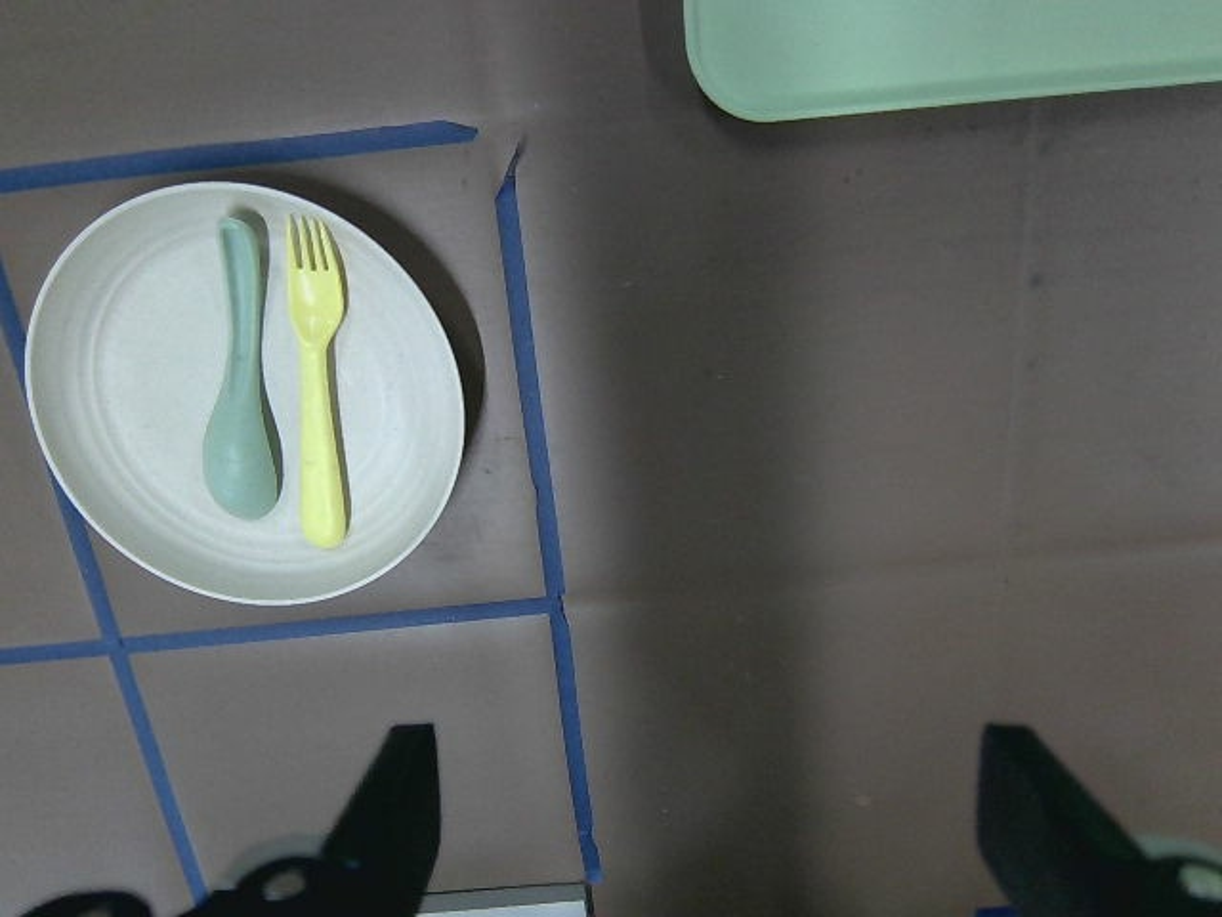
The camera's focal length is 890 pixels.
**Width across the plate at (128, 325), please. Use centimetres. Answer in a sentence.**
Width-wise, the plate at (128, 325) comes in at 20.2 centimeters.

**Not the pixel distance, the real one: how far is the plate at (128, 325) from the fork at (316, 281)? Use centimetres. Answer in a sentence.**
The segment joining the plate at (128, 325) and the fork at (316, 281) has a length of 9.7 centimeters.

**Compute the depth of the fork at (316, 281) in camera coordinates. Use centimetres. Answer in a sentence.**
The camera's distance to the fork at (316, 281) comes out to 40.8 centimeters.

